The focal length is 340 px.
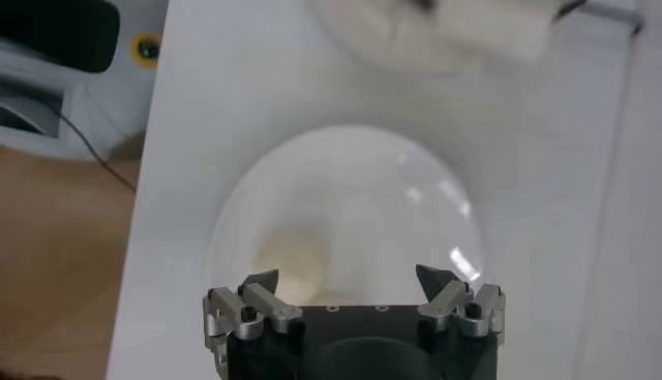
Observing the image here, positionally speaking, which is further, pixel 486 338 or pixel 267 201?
pixel 267 201

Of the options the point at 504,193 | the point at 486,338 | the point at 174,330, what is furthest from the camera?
the point at 504,193

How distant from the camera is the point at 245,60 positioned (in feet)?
1.225

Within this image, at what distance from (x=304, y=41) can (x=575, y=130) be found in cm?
38.1

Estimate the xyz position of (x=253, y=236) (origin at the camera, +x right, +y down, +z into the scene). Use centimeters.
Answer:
(-8.7, 4.4, 37.2)

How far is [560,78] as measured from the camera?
0.454 metres

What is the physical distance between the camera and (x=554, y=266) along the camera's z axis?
0.463 metres

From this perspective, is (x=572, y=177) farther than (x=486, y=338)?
Yes

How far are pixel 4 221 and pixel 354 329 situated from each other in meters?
1.302

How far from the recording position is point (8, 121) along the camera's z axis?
79.0 centimetres

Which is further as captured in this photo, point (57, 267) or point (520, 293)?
point (57, 267)

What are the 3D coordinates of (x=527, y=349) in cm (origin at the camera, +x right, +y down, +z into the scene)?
(26.4, 20.9, 46.0)

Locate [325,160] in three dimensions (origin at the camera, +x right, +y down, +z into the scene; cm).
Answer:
(-0.9, -4.0, 37.8)

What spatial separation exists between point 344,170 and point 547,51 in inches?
12.74

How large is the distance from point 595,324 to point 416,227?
1.028 feet

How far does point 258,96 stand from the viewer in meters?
0.377

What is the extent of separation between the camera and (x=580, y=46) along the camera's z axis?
458 millimetres

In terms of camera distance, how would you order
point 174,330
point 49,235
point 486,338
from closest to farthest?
point 486,338, point 174,330, point 49,235

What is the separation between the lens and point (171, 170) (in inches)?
14.21

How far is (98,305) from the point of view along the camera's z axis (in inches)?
41.71

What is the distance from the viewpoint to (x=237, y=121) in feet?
1.225

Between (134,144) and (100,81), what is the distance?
225mm

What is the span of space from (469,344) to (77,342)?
131.1 cm
